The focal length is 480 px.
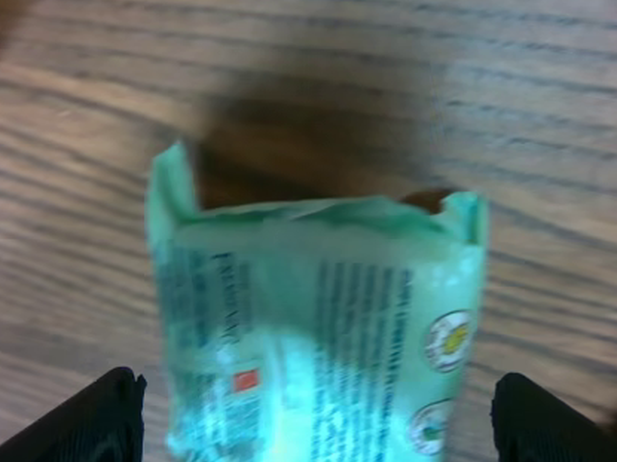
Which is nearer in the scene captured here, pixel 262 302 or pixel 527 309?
pixel 262 302

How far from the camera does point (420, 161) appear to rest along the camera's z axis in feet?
0.384

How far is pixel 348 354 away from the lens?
0.096 metres

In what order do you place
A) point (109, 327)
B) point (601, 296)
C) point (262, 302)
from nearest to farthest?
point (262, 302) < point (601, 296) < point (109, 327)

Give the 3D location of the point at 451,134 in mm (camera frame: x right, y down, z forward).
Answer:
(35, -23, 115)

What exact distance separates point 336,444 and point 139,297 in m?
0.067

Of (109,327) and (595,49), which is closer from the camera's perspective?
(595,49)

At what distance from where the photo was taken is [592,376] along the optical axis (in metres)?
0.122

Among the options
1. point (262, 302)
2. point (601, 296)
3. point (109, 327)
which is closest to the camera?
point (262, 302)

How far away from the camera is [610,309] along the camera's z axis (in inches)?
4.64

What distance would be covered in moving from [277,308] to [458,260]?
3.6 centimetres

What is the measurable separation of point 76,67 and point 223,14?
0.134 ft

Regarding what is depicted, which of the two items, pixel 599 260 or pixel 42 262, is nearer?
pixel 599 260

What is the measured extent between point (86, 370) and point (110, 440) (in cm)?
6.6

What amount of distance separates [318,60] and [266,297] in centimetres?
5.9

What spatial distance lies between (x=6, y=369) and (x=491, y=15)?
0.164 metres

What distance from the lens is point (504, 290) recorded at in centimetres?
12.1

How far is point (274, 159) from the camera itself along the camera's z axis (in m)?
0.122

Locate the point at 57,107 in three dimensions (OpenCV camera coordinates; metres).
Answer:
(-0.065, -0.032, 0.127)

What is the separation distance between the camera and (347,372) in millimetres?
97

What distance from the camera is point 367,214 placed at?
0.307ft

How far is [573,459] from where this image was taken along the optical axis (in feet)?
0.213

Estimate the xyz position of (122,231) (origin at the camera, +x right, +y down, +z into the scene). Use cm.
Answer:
(-5.0, 0.0, 13.2)
